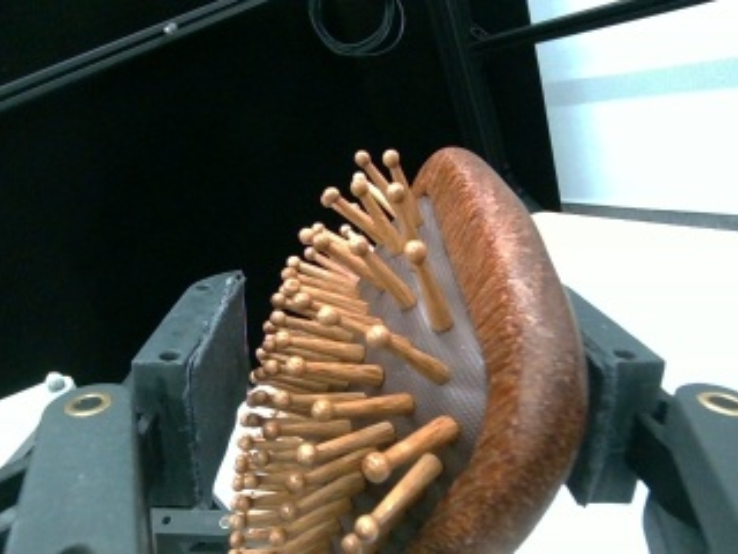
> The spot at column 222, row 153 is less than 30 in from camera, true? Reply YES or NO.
NO
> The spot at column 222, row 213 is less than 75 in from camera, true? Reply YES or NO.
YES
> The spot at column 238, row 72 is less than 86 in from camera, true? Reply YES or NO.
YES
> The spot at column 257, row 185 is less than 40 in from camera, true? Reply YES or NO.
NO
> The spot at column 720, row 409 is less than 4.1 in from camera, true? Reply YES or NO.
YES
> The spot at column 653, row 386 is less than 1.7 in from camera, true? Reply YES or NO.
NO
